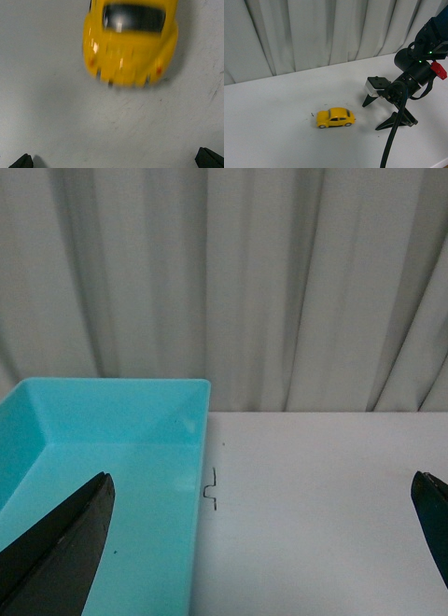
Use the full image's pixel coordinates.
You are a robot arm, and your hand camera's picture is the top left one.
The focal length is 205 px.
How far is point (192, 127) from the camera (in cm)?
10.6
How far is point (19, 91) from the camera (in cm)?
11.0
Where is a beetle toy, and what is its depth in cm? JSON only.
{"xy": [131, 34], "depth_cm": 8.7}
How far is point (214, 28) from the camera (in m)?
0.12
